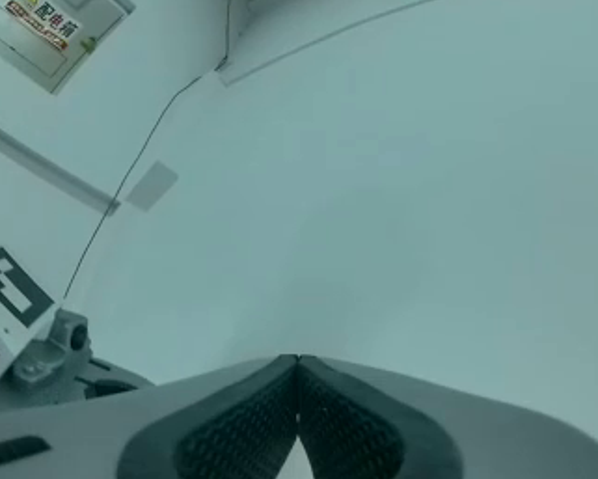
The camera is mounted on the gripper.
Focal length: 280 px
Prompt: For this photo, is the spot at pixel (412, 69) or the spot at pixel (304, 36) closer to the camera?
Response: spot at pixel (412, 69)

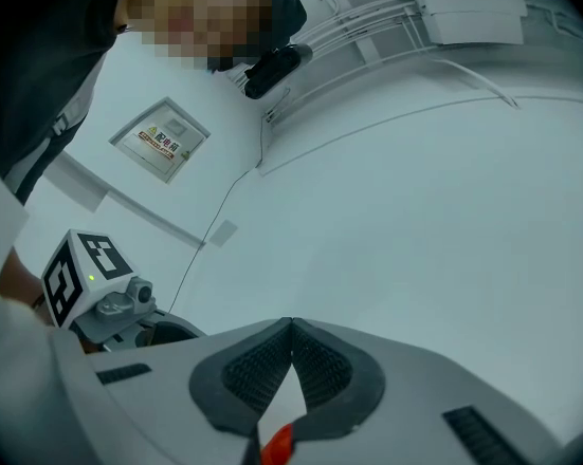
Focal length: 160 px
Prompt: For this photo, is the spot at pixel (211, 218) or the spot at pixel (434, 313) closer to the camera?
Response: spot at pixel (434, 313)

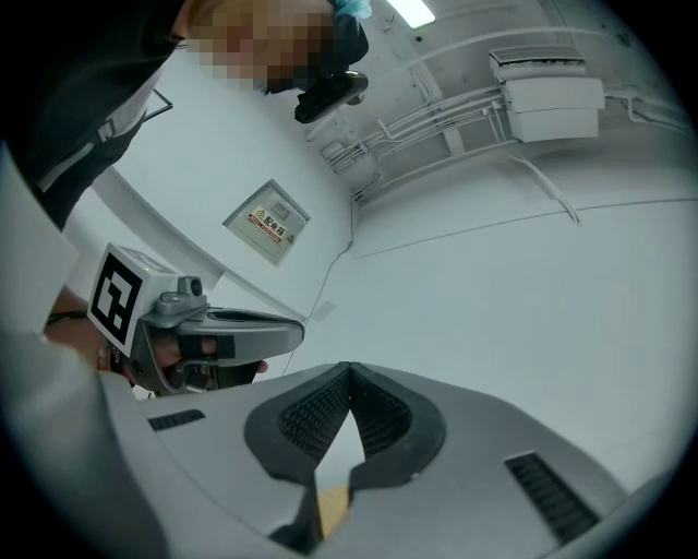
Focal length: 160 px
Prompt: For this photo, is the spot at pixel (317, 271) or the spot at pixel (225, 349) closer to the camera?
Response: spot at pixel (225, 349)

